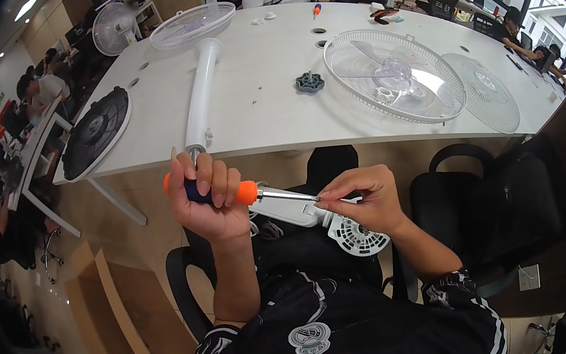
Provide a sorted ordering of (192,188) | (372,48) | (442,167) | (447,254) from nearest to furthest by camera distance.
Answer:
(192,188)
(447,254)
(372,48)
(442,167)

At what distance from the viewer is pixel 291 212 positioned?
0.491 metres

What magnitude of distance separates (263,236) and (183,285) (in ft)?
0.912

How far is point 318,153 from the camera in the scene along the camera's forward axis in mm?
1178

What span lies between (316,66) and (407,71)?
0.282 metres

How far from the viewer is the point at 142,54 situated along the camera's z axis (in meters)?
0.912

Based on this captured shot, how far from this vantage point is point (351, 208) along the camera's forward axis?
254mm

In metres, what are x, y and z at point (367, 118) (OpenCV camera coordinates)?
(0.210, -0.147, 0.509)

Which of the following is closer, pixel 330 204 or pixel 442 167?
pixel 330 204

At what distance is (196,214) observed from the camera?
0.689 feet

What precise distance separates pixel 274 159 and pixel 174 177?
1189 millimetres

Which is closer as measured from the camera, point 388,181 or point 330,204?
point 388,181

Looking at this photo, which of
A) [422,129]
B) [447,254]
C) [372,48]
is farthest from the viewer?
[372,48]

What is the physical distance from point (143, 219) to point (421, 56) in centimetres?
169.5

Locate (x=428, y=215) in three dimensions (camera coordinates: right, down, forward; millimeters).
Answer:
(590, 162, 743)

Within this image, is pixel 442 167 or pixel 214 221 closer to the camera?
pixel 214 221

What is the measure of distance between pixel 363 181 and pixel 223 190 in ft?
0.508

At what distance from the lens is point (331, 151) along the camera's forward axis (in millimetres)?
1170

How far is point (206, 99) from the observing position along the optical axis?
537 millimetres

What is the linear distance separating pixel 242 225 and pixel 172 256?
1.127 ft

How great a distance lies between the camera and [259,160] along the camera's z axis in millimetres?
1355

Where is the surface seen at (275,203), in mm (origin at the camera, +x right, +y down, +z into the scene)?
(-18, 63, 526)

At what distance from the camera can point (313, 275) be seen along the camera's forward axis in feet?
1.243
